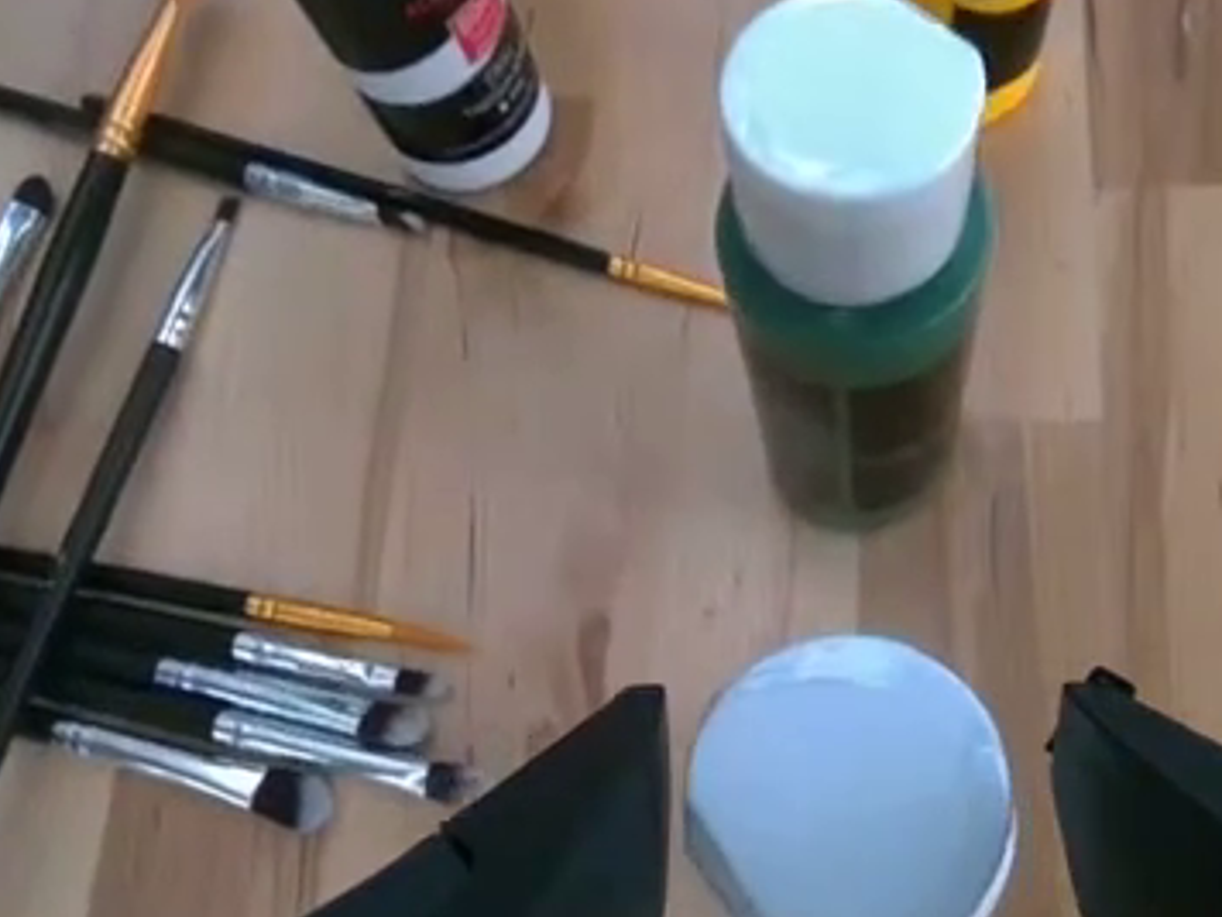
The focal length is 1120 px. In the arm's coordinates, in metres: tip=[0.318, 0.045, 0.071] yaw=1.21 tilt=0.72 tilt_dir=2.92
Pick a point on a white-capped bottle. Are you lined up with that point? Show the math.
White-capped bottle: pixel (846, 805)
Going straight down, the gripper lands at: (883, 724)
Error right in the picture ≈ -0.003 m
Error up in the picture ≈ -0.008 m
Picture right, in the arm's axes = (cos(yaw), sin(yaw)) = (cos(1.21), sin(1.21)) = (0.353, 0.936)
Picture up, in the arm's axes = (-sin(yaw), cos(yaw)) = (-0.936, 0.353)
Move = error right × picture right + error up × picture up = -0.003 × (0.353, 0.936) + (-0.008) × (-0.936, 0.353) = (0.006, -0.006) m
New position = tip + move = (0.318, 0.045) + (0.006, -0.006) = (0.324, 0.039) m
Distance to move = √(0.006² + (-0.006)²) = 0.008 m
Lined up (within 0.02 m)? 0.008 < 0.02, so yes
